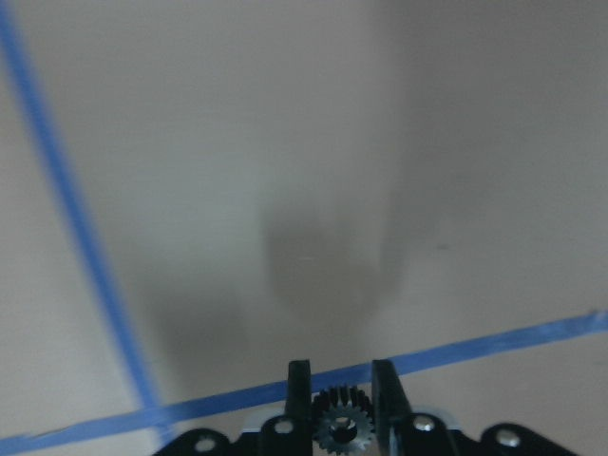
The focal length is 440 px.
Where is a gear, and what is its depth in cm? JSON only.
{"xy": [340, 408], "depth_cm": 13.0}
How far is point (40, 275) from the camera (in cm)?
21.7
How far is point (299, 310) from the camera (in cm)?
22.4
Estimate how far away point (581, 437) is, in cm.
24.3
